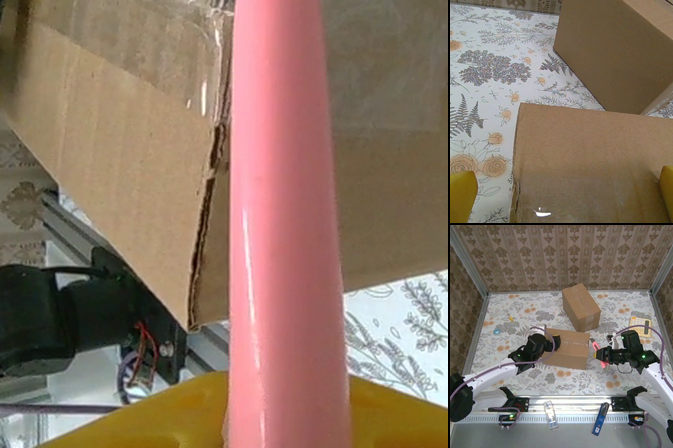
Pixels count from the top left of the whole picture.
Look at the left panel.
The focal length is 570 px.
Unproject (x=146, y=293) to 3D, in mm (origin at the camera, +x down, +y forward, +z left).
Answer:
(63, 528, 69)

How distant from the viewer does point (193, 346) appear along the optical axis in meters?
0.479

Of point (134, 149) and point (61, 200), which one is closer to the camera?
point (134, 149)

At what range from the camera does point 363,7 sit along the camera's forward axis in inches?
4.44

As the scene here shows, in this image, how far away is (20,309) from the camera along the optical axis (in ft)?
1.557

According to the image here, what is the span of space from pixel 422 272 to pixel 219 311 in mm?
76

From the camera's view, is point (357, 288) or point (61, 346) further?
point (61, 346)

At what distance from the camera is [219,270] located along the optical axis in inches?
4.75

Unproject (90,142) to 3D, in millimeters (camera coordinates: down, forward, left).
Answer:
(-24, 165, 38)

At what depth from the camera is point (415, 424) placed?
0.072m

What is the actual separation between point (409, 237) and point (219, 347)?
0.305 meters

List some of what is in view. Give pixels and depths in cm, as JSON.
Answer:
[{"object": "pink cutter", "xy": [283, 201], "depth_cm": 5.5}]

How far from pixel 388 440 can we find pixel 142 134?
89mm

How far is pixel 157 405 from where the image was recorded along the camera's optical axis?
81 mm

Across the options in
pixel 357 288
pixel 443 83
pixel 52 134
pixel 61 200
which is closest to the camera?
pixel 443 83

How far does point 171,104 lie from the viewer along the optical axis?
0.398 feet

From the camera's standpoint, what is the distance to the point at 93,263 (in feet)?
2.109

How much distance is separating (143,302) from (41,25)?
1.199 feet
